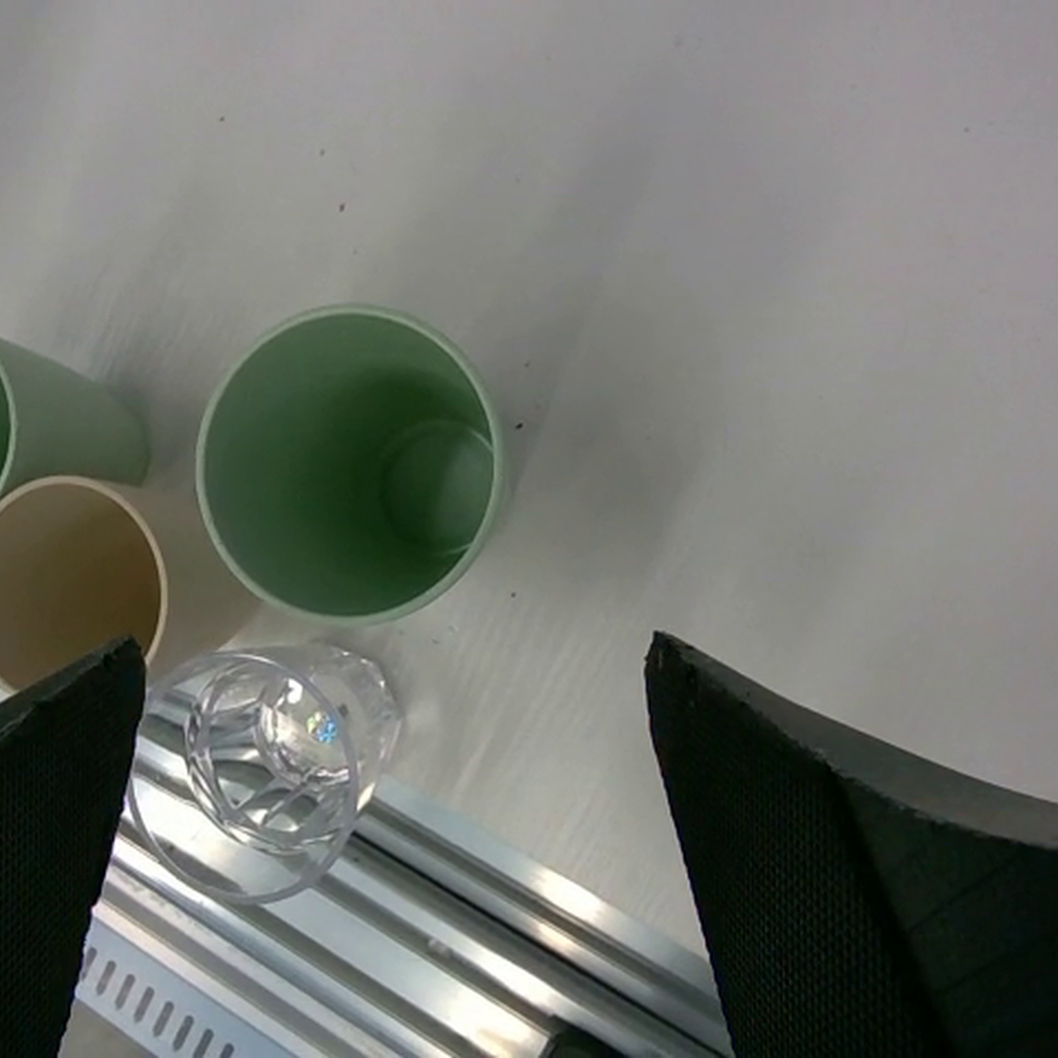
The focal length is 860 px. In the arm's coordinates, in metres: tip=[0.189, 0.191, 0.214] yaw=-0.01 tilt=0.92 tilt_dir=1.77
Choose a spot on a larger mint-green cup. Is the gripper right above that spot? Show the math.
Larger mint-green cup: at (349, 461)
Spot straight below the gripper: (525, 596)
Error right in the image ≈ -0.063 m
Error up in the image ≈ 0.052 m
Image right, in the arm's axes = (cos(yaw), sin(yaw)) = (cos(-0.01), sin(-0.01)) = (1.000, -0.010)
Image up, in the arm's axes = (-sin(yaw), cos(yaw)) = (0.010, 1.000)
Move = error right · image right + error up · image up = -0.063 · (1.000, -0.010) + 0.052 · (0.010, 1.000) = (-0.062, 0.053) m
Target = tip + move = (0.189, 0.191) + (-0.062, 0.053) = (0.127, 0.244) m
Distance to move = √((-0.062)² + 0.053²) = 0.082 m
Lined up (within 0.02 m)? 0.082 ≥ 0.02, so no
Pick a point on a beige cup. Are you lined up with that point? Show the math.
Beige cup: at (80, 563)
Spot straight below the gripper: (525, 596)
Error right in the image ≈ -0.165 m
Error up in the image ≈ 0.014 m
Image right, in the arm's axes = (cos(yaw), sin(yaw)) = (cos(-0.01), sin(-0.01)) = (1.000, -0.010)
Image up, in the arm's axes = (-sin(yaw), cos(yaw)) = (0.010, 1.000)
Move = error right · image right + error up · image up = -0.165 · (1.000, -0.010) + 0.014 · (0.010, 1.000) = (-0.165, 0.016) m
Target = tip + move = (0.189, 0.191) + (-0.165, 0.016) = (0.024, 0.207) m
Distance to move = √((-0.165)² + 0.016²) = 0.166 m
Lined up (within 0.02 m)? 0.166 ≥ 0.02, so no
